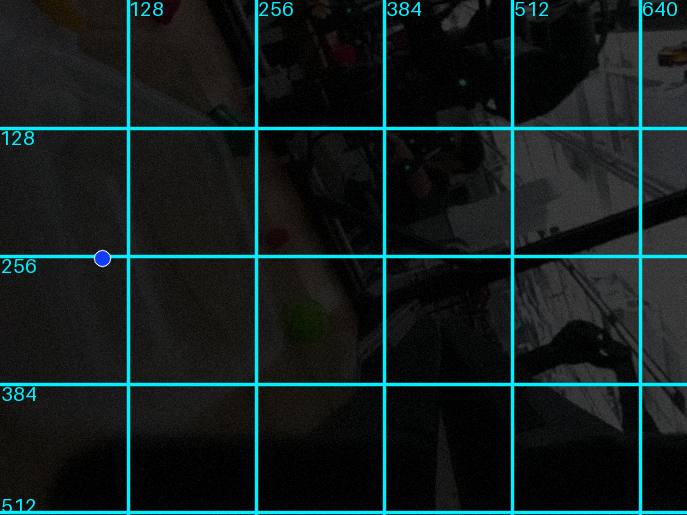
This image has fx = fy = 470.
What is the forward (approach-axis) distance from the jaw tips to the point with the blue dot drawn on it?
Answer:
165 mm
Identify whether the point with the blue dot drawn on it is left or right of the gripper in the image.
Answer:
left
